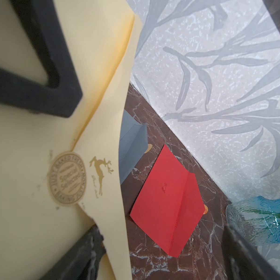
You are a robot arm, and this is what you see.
Which way, and how far, should the hand shift sideways to be centered on the round gold seal near (x=67, y=178)? Report lengths in cm.
=> 5.2 to the left
Tell me how much farther the gripper must advance to line up with the round gold seal near (x=67, y=178). Report lengths in cm. Number only.
=> 0.5
As the gripper's camera sees it, which way, up or down, to aim at the round gold seal near (x=67, y=178)?
=> up
